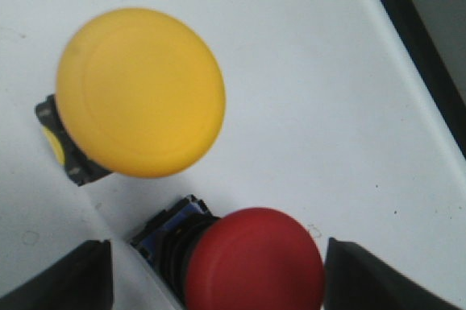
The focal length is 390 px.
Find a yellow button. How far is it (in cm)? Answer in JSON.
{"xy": [140, 96], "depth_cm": 8.7}
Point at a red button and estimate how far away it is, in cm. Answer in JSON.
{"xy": [255, 279], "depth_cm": 9.8}
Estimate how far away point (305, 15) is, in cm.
20.3
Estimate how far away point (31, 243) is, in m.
0.145
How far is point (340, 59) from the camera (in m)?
0.212
